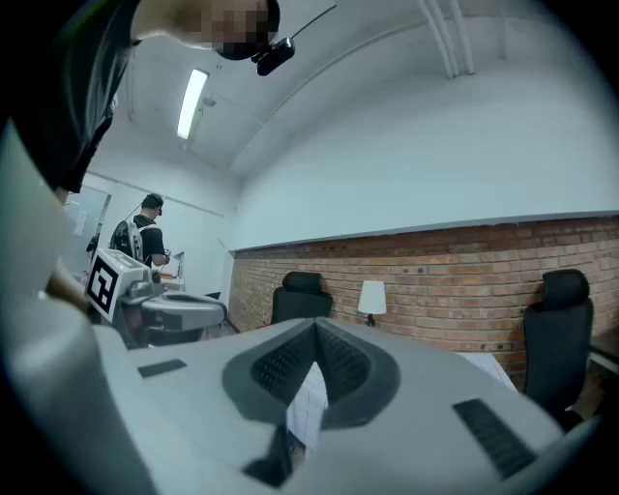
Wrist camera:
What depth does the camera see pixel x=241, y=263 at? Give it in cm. 272.1 centimetres
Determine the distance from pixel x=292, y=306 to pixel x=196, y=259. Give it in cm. 279.7 centimetres
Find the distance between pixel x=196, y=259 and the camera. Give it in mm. 2649 millimetres
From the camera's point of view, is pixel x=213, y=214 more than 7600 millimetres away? nope
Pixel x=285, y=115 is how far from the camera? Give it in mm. 1960 millimetres
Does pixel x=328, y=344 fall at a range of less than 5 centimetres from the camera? nope
